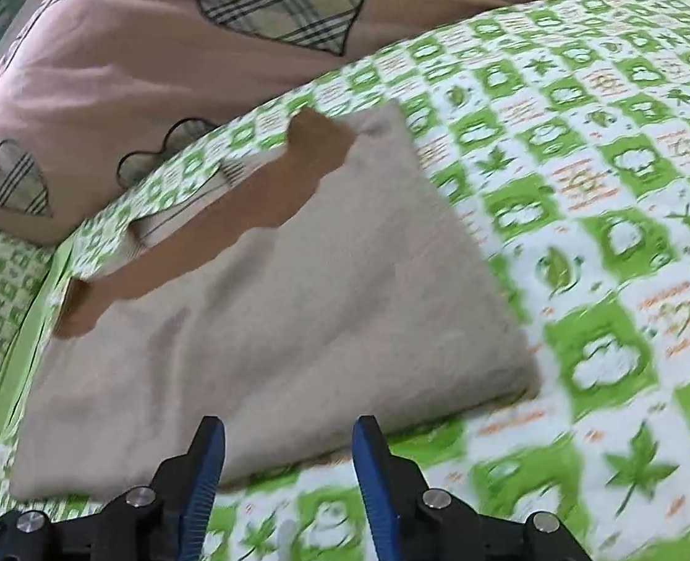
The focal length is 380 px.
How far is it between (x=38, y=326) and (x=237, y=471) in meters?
0.577

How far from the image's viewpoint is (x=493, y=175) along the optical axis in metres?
0.219

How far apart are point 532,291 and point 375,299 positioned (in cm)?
7.9

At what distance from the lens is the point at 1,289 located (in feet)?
1.783

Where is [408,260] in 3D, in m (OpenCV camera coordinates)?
(0.033, -0.011, 0.196)

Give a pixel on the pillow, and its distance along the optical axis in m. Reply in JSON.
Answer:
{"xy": [166, 44], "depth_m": 0.389}

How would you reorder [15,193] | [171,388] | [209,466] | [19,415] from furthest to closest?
[15,193], [19,415], [171,388], [209,466]

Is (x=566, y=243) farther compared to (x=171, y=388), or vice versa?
(x=171, y=388)

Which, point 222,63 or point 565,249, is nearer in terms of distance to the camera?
point 565,249

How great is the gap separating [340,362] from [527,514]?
0.366ft

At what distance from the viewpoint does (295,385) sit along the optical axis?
18.4 centimetres

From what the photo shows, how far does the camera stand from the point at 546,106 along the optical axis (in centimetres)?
22.7

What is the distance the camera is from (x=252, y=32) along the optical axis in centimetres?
39.6

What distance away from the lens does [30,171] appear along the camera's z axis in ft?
1.617

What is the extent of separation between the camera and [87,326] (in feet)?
1.123

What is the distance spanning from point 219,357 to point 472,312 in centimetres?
14.2

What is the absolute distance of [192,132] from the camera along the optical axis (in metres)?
0.488

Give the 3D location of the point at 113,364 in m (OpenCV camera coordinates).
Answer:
(-0.173, 0.060, 0.242)
